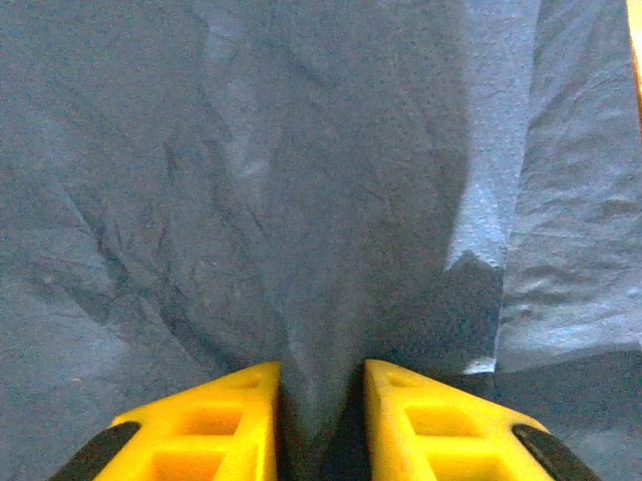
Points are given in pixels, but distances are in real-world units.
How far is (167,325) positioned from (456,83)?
3.67 inches

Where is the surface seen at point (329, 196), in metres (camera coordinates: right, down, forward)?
(0.003, -0.011, 0.097)

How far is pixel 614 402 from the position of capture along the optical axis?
9.2 centimetres

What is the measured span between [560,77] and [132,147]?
10.5 centimetres

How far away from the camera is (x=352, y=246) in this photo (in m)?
0.098

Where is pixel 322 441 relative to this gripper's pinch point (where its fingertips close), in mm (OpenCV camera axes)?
(-1, 11, -7)

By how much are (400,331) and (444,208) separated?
3.3 cm

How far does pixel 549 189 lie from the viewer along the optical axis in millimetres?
92

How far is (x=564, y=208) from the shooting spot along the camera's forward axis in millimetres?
92

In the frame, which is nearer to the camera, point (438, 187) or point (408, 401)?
point (408, 401)

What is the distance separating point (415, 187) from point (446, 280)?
0.080 feet

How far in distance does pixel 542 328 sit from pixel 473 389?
0.022 m

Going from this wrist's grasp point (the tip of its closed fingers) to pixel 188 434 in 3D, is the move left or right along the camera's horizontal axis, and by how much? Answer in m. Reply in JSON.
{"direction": "left", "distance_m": 0.023}

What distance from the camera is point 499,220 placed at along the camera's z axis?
9.6 centimetres

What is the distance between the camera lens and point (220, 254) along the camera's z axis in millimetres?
99

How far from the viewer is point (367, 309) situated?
0.326 ft

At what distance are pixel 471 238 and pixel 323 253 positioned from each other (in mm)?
36

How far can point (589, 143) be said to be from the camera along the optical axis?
0.090 meters

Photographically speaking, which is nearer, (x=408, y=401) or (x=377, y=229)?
(x=408, y=401)

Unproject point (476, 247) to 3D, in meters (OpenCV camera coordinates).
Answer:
(0.039, 0.002, 0.096)

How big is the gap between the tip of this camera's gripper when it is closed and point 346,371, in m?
0.006

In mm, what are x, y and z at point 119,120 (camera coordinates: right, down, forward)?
(-51, -31, 101)

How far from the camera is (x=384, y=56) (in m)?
0.091
